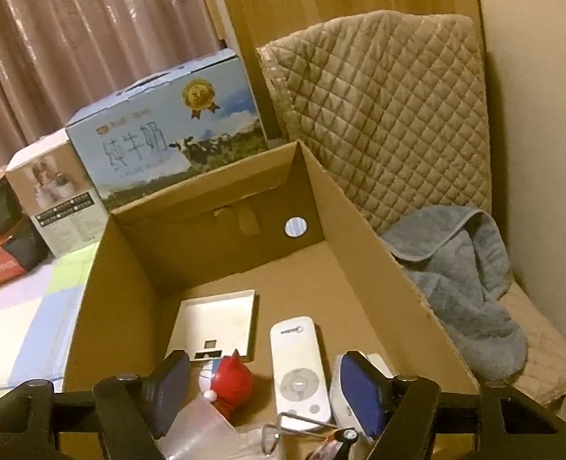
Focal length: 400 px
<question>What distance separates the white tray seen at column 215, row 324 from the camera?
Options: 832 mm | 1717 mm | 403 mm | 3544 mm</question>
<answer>403 mm</answer>
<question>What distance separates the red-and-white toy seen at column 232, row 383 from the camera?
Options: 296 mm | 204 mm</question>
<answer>296 mm</answer>
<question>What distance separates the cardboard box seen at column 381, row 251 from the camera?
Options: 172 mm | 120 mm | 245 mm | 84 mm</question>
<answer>245 mm</answer>
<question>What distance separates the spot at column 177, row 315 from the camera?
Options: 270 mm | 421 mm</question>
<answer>421 mm</answer>
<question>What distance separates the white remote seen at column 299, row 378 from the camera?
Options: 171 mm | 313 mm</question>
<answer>313 mm</answer>
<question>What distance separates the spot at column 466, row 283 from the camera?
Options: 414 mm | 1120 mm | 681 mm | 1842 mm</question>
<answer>681 mm</answer>
